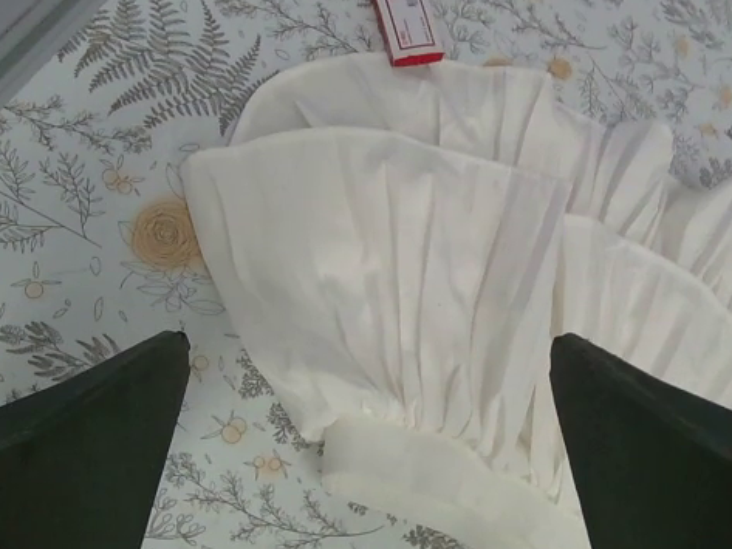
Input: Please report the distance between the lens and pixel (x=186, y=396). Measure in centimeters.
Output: roughly 34.0 centimeters
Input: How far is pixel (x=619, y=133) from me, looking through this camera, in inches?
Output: roughly 17.6 inches
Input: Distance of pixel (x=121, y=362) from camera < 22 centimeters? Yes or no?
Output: yes
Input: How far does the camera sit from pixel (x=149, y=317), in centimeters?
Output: roughly 34.4 centimeters
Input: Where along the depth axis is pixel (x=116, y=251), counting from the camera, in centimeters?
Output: roughly 34.7 centimeters
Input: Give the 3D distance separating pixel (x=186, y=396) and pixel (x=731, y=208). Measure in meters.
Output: roughly 0.388 meters
